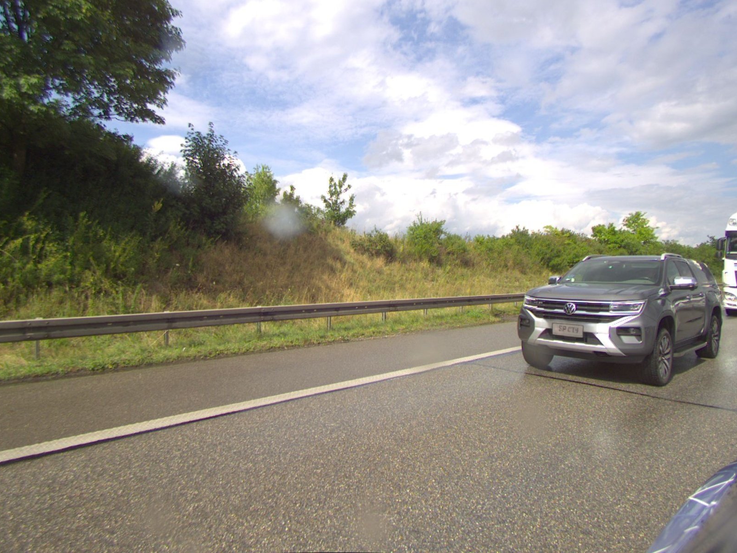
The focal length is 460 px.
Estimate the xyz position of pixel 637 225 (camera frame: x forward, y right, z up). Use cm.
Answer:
(5975, 3358, 622)

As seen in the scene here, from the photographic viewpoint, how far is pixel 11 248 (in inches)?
369

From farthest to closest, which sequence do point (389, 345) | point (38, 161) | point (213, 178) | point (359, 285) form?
point (359, 285)
point (213, 178)
point (38, 161)
point (389, 345)

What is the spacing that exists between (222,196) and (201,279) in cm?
333

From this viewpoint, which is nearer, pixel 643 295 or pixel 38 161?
pixel 643 295

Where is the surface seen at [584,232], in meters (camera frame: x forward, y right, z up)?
(46.83, 21.25, 4.26)

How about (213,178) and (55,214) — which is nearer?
(55,214)

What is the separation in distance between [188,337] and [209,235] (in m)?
5.54

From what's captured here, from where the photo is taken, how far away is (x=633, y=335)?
20.4ft

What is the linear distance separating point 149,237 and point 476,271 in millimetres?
20957

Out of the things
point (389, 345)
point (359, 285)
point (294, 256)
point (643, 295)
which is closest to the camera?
point (643, 295)

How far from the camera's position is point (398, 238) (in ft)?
87.1

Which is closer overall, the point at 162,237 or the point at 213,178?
the point at 162,237

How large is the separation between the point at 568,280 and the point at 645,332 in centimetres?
147

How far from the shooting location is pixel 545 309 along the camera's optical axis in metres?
7.02

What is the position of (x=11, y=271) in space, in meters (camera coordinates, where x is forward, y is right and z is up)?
(9.25, -7.63, 0.10)

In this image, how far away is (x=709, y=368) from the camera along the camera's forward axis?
7.58 meters

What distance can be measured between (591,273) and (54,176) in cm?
1363

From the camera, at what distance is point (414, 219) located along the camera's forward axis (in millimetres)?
27879

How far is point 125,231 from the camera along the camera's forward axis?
12.3 metres

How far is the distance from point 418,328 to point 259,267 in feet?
20.0

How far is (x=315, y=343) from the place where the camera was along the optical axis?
9539 millimetres

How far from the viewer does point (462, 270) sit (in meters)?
27.9
